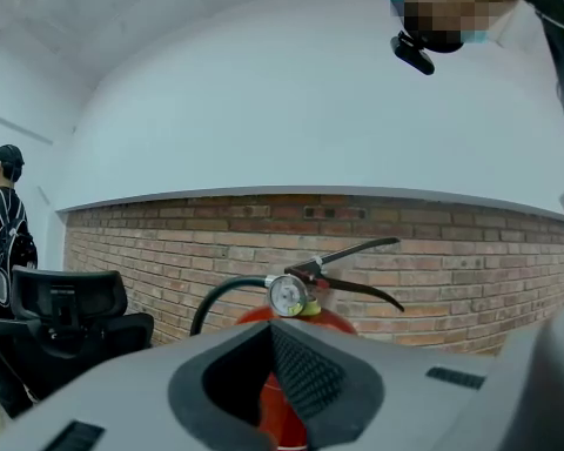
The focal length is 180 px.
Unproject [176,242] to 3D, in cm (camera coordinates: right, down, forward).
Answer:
(-49.9, 7.9, 75.6)

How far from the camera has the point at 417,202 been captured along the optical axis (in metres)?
0.60

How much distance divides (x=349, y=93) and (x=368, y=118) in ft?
0.43

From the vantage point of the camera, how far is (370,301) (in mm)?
579

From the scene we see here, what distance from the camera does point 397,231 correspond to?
0.60 m

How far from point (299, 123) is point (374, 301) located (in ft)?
2.24

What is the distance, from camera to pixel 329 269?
625mm

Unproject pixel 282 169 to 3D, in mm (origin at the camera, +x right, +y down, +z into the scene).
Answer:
(3, -181, 560)

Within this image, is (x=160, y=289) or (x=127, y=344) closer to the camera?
(x=127, y=344)

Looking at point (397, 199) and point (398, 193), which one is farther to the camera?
point (397, 199)

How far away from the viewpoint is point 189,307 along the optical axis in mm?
691

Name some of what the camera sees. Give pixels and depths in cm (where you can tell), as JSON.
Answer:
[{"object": "gauge", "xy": [283, 296], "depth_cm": 14.7}, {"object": "black office chair", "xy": [71, 312]}]

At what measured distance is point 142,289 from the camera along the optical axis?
29.65 inches

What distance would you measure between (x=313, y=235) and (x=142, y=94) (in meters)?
1.35

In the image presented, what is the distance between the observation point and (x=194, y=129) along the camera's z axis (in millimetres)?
651

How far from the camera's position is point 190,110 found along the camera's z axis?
0.67 metres

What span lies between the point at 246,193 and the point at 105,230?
1121 mm

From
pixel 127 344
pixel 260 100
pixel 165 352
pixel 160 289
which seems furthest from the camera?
pixel 160 289
